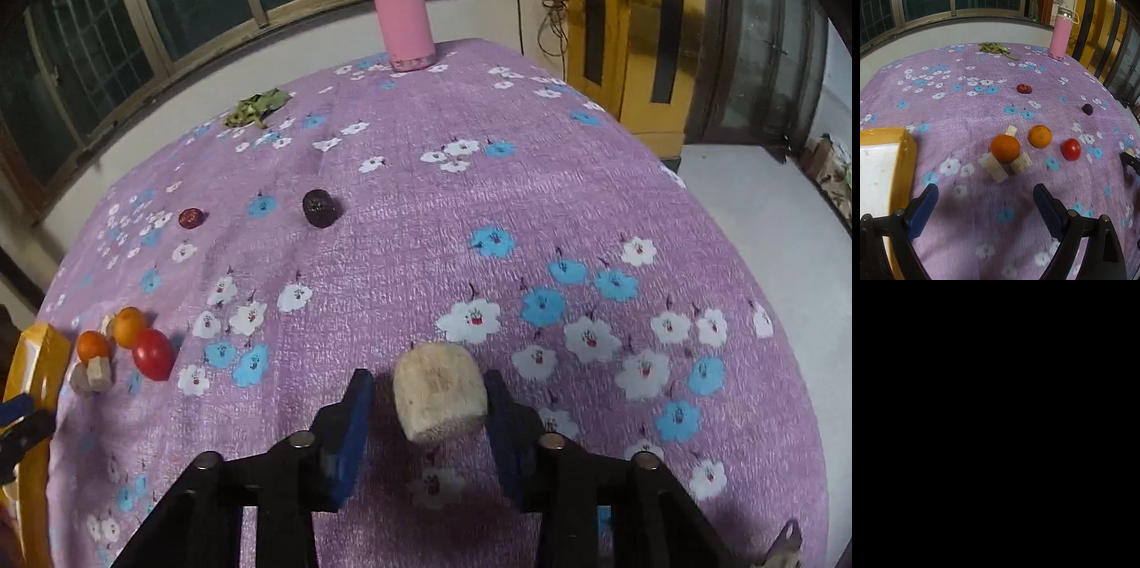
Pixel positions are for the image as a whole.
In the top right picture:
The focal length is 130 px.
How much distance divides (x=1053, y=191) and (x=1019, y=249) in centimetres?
8.0

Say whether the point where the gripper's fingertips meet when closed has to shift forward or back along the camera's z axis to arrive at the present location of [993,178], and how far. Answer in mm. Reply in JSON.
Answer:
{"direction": "forward", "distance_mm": 23}

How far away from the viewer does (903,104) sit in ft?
0.684

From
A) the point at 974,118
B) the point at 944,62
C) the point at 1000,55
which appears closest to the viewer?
the point at 974,118

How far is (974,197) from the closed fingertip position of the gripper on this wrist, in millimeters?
26

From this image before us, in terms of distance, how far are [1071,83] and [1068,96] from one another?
0.084 metres

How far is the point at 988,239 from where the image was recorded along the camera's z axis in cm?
11.1

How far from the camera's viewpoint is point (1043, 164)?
0.547 ft

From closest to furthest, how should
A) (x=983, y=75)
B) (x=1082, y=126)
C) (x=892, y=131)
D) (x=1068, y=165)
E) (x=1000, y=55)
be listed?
1. (x=892, y=131)
2. (x=1068, y=165)
3. (x=1082, y=126)
4. (x=983, y=75)
5. (x=1000, y=55)

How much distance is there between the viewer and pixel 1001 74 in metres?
0.283

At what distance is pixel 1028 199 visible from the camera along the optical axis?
0.140 metres

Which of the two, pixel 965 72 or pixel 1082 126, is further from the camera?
pixel 965 72

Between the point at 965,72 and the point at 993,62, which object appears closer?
the point at 965,72

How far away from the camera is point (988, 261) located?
0.095 m

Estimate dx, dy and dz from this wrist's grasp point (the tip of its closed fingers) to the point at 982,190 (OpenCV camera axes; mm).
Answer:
(-4, 14, 14)

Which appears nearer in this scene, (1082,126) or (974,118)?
(974,118)

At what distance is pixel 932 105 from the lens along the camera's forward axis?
21.0 cm

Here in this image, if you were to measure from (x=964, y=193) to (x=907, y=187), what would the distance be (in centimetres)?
6.8

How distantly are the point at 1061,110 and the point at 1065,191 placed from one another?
0.492 feet

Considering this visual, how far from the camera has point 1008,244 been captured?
0.359 ft

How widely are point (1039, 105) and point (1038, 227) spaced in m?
0.196

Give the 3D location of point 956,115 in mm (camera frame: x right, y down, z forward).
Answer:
(-67, -40, 198)

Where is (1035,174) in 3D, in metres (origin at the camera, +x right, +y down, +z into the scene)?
(0.045, 0.043, 0.158)

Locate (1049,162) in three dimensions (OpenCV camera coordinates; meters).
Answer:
(0.067, 0.030, 0.169)

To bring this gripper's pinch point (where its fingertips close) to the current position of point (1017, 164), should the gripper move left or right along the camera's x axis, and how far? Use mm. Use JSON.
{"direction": "right", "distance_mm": 34}

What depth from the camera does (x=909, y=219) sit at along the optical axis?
0.176 ft

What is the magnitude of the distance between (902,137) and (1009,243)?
169mm
